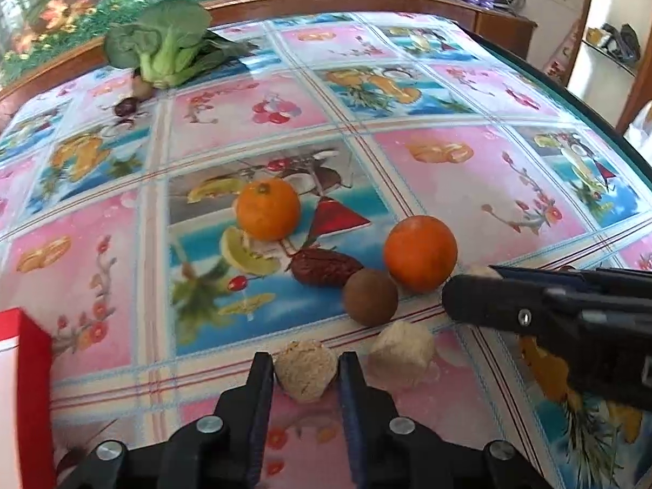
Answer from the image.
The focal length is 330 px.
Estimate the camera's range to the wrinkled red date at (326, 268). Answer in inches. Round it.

6 in

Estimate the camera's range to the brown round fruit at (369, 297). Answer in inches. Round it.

5 in

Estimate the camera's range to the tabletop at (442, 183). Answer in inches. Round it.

7 in

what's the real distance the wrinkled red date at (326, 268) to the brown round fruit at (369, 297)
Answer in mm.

25 mm

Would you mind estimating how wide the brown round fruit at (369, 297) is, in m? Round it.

0.02 m

